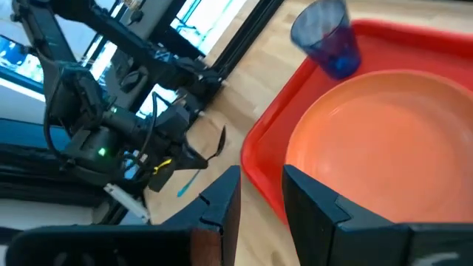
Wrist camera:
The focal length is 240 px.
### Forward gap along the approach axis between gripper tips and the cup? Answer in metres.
approximately 0.337m

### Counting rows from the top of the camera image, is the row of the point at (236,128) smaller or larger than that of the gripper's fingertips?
smaller

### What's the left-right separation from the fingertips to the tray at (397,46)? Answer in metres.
right 0.243m

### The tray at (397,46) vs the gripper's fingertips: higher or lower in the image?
higher

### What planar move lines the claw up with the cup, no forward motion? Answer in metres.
right 0.127m, up 0.082m

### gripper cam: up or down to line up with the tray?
up

